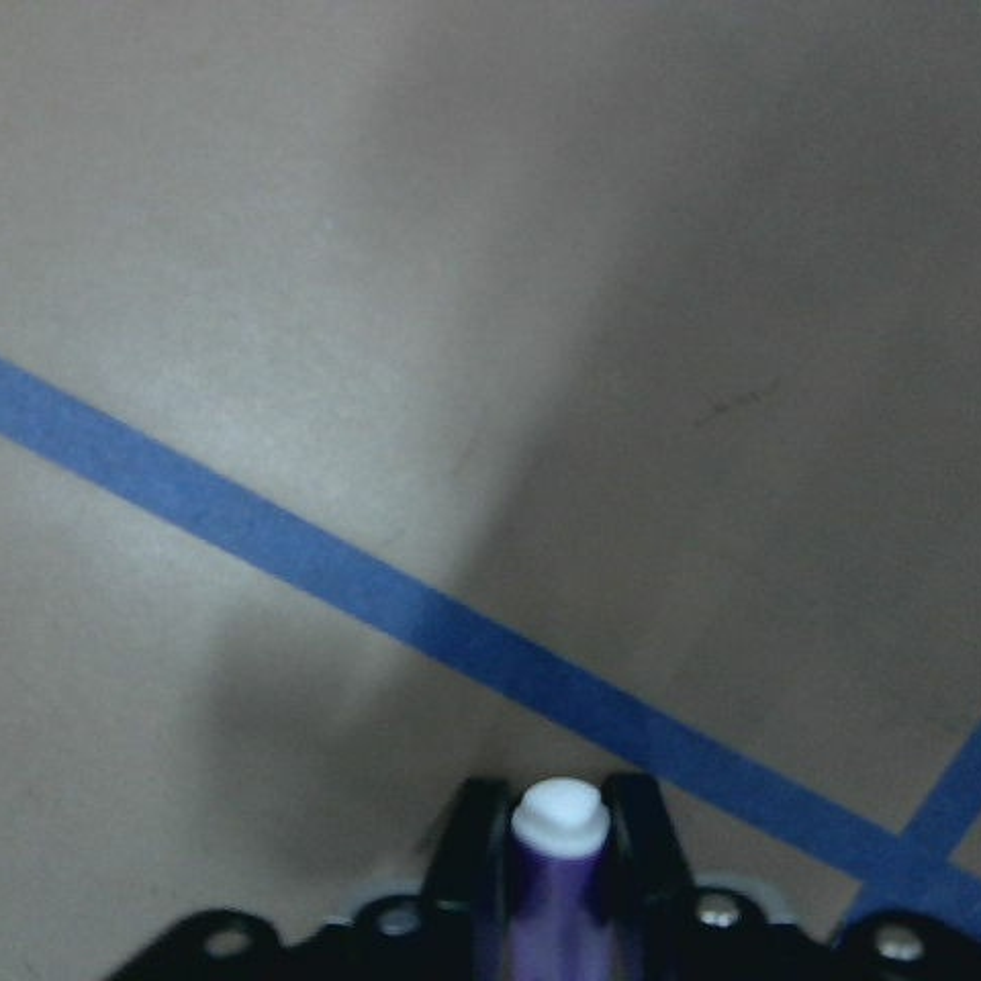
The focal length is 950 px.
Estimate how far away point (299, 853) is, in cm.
15.3
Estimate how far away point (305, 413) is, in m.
0.137
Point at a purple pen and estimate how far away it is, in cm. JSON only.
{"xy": [558, 822], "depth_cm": 14.0}
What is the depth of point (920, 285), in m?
0.138
